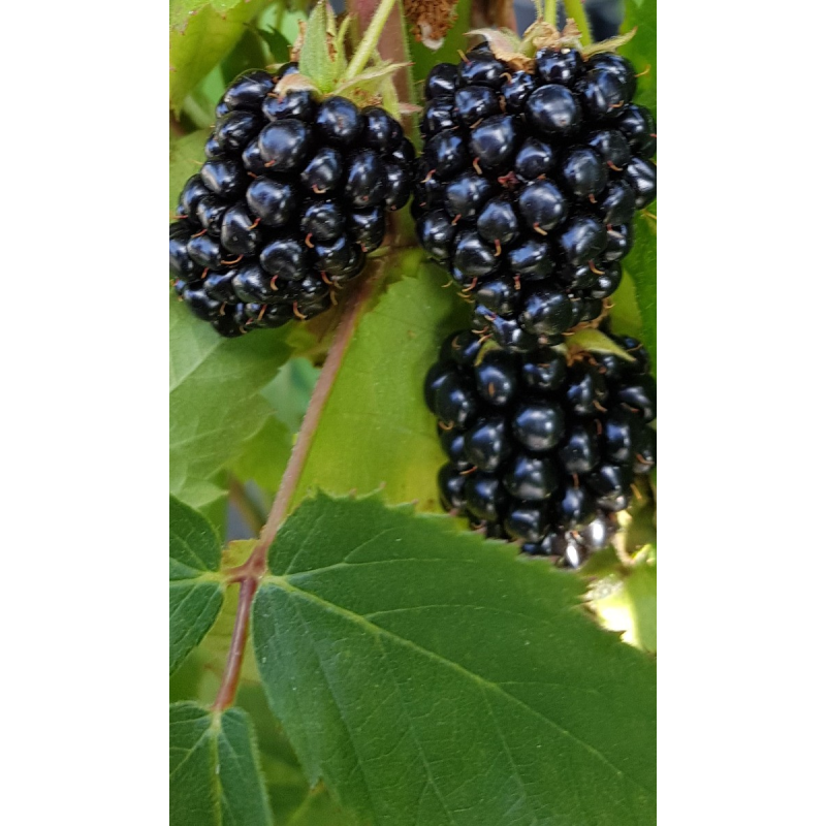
The ripe blackberry @ column 532, row 184 is how far from the camera, in cm? 11.2cm
Edge to edge, how wide is the ripe blackberry @ column 532, row 184, in cm? 2.2cm
